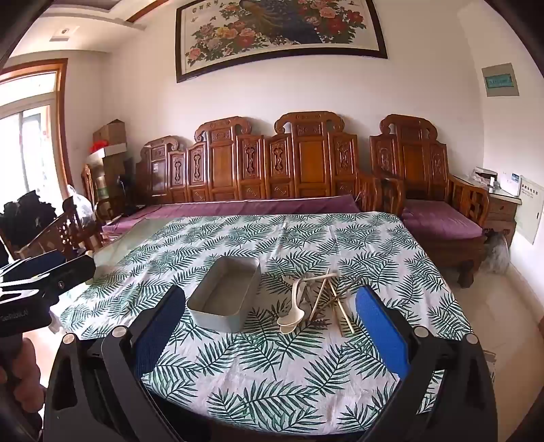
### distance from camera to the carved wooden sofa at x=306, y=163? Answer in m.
1.47

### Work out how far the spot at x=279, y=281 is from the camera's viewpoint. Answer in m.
0.53

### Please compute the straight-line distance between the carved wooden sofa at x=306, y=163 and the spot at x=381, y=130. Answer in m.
0.65

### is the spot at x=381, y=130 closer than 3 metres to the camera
yes

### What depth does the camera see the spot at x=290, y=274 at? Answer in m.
0.55

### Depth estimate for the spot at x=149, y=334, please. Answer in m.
0.07

